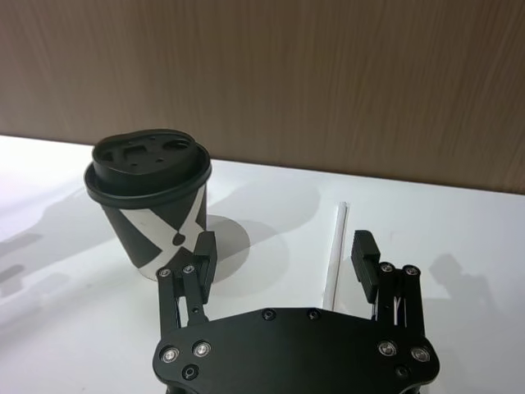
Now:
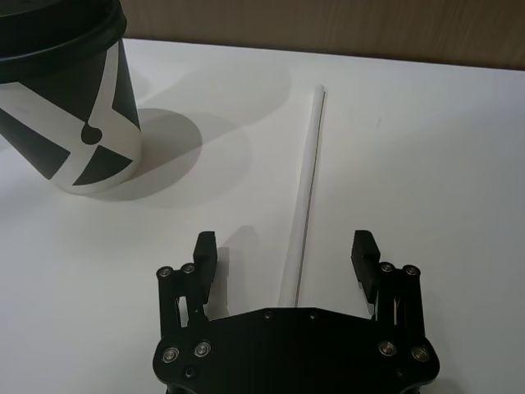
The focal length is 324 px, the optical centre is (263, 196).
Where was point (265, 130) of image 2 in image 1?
[299, 237]
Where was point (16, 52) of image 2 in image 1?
[150, 191]
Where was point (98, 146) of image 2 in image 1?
[181, 247]
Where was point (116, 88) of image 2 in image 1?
[199, 209]
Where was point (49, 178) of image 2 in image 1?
[139, 267]
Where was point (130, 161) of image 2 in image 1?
hidden
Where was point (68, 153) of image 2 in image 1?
[161, 251]
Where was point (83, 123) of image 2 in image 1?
[176, 232]
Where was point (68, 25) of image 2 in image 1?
[181, 174]
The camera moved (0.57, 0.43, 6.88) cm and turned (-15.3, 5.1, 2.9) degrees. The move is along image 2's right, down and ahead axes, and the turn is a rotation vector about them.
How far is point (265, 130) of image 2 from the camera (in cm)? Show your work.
Same point in image 1: (299, 237)
Lens distortion: small
Without the rotation = (299, 237) rotated by (15.3, -5.1, -2.9) degrees = (270, 149)
Shift in y = 149 − 130 = 19 px
Pixels from centre = 149 − 196 = -47 px
Depth = (focal length × move down − pixels from centre × move ahead) ÷ shift = (324 × 0.43 − (-47) × 6.88) ÷ 19 = (139.32 − (-323.36)) ÷ 19 = 462.68 ÷ 19 = 24.4 cm
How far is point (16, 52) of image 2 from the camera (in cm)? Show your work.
Same point in image 1: (150, 191)
Lens distortion: small
Without the rotation = (150, 191) rotated by (15.3, -5.1, -2.9) degrees = (109, 107)
Shift in x = 109 − 16 = 93 px
Pixels from centre = 109 − 263 = -154 px
Depth = (focal length × move right − pixels from centre × move ahead) ÷ shift = (324 × 0.57 − (-154) × 6.88) ÷ 93 = (184.68 − (-1059.52)) ÷ 93 = 1244.2 ÷ 93 = 13.4 cm
